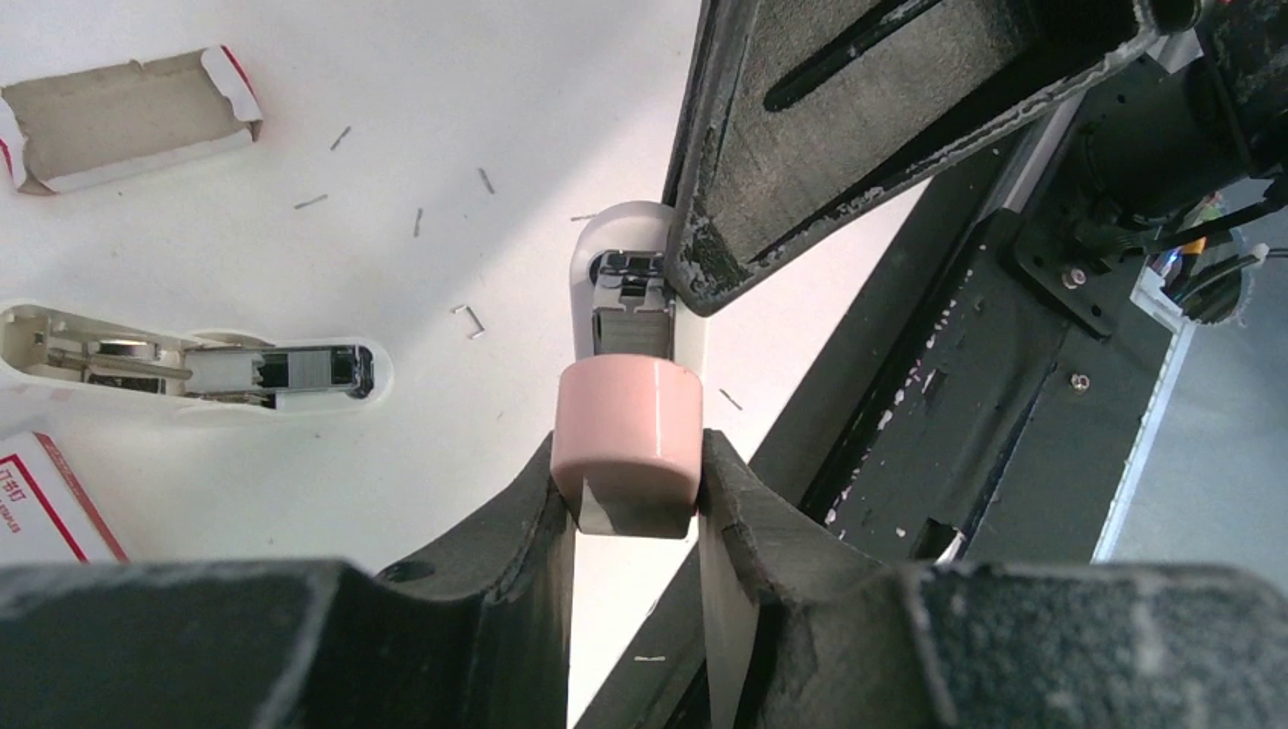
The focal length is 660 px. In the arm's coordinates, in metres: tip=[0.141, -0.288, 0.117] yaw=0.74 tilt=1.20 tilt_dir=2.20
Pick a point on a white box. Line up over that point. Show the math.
White box: pixel (55, 530)
Spot straight below the gripper: (640, 445)
Offset right in the picture ≈ -0.154 m
Offset up in the picture ≈ -0.015 m
Picture right, in the arm's axes = (cos(yaw), sin(yaw)) = (cos(0.74), sin(0.74)) = (0.738, 0.674)
Picture up, in the arm's axes = (-sin(yaw), cos(yaw)) = (-0.674, 0.738)
Move = offset right · picture right + offset up · picture up = -0.154 · (0.738, 0.674) + (-0.015) · (-0.674, 0.738) = (-0.104, -0.115) m
Target = tip + move = (0.141, -0.288) + (-0.104, -0.115) = (0.037, -0.403) m
Distance to move = √((-0.104)² + (-0.115)²) = 0.155 m
Lined up before moving (within 0.02 m)? 0.155 ≥ 0.02, so no
